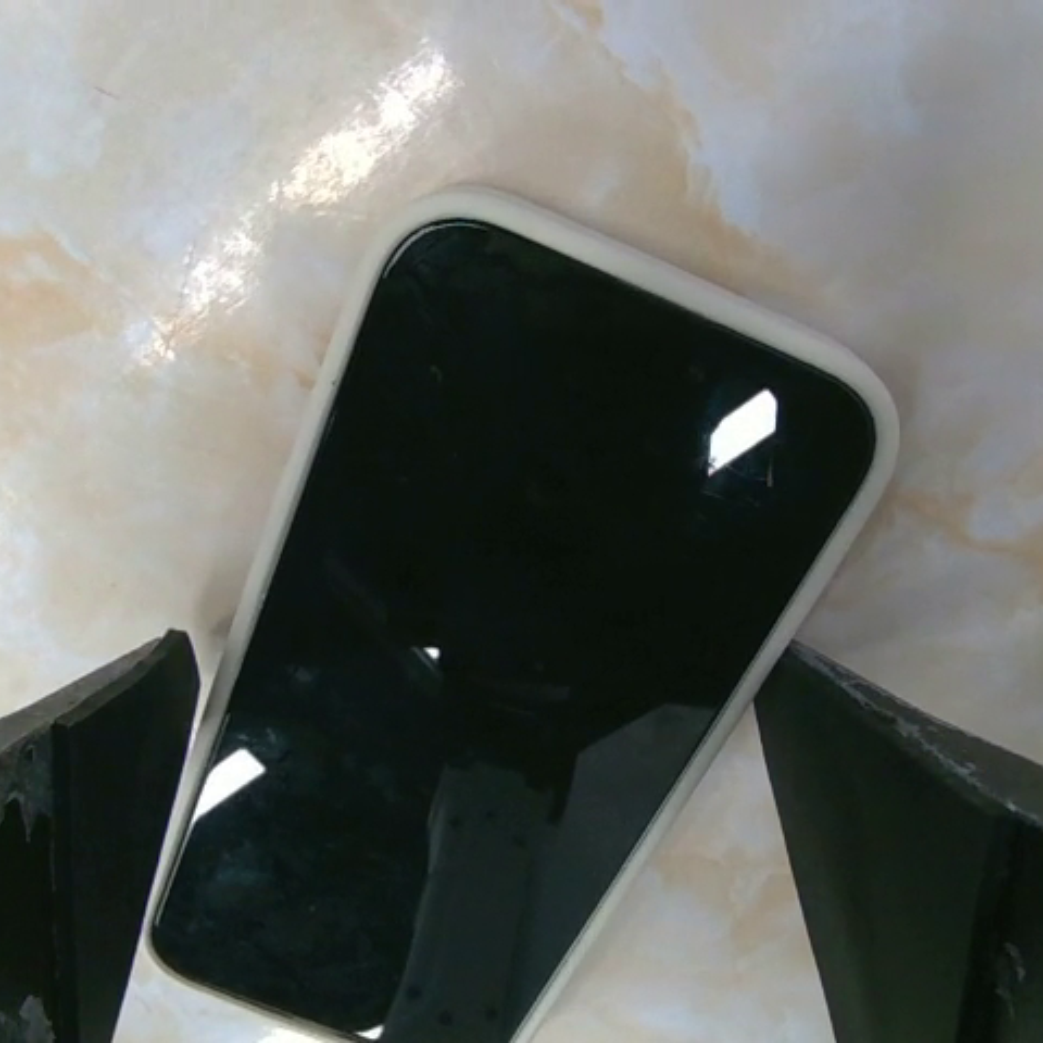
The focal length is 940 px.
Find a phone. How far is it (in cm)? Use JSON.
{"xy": [585, 476], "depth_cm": 13.3}
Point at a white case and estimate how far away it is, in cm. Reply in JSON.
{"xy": [476, 205], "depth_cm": 12.4}
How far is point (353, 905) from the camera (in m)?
0.166
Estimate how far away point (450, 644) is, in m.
0.144
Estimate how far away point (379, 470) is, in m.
0.134
